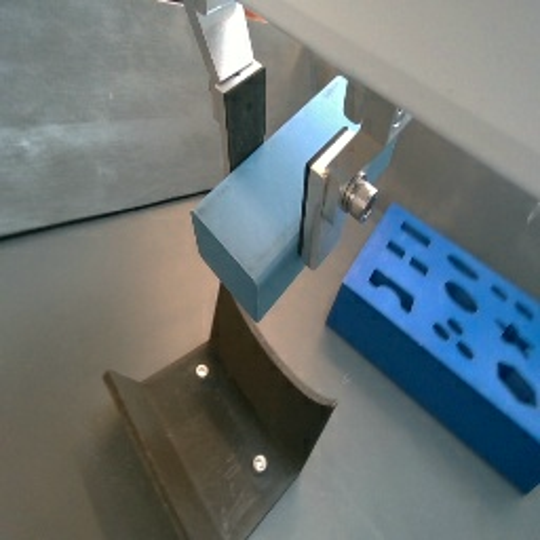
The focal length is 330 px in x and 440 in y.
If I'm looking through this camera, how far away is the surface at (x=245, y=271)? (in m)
0.127 metres.

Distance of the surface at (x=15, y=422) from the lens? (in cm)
22.8 centimetres.

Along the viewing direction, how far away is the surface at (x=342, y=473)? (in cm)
27.7 centimetres.

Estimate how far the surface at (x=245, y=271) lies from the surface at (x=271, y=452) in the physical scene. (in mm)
174 millimetres.

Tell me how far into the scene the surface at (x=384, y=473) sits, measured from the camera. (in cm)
28.8 centimetres.

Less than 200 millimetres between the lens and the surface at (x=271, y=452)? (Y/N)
N.

